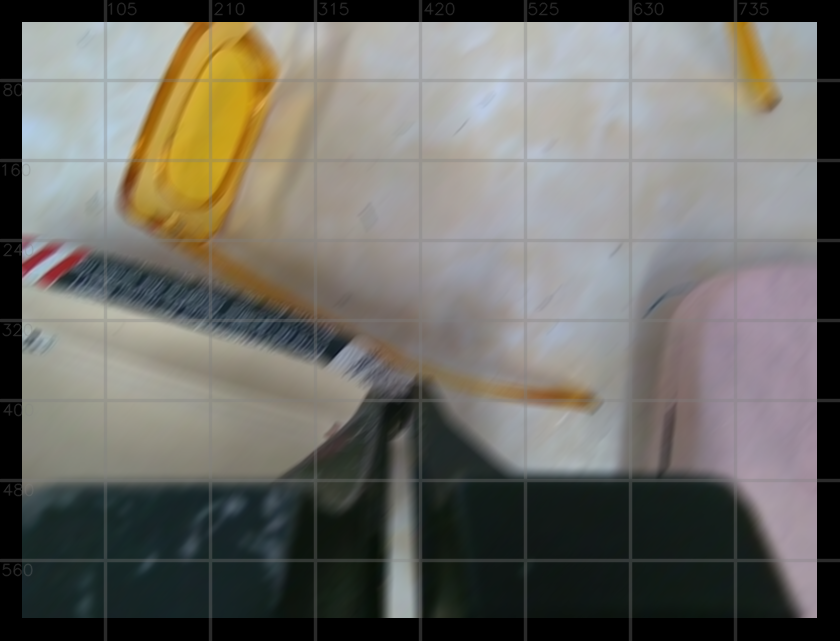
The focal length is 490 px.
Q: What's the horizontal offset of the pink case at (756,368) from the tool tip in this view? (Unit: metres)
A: right 0.088
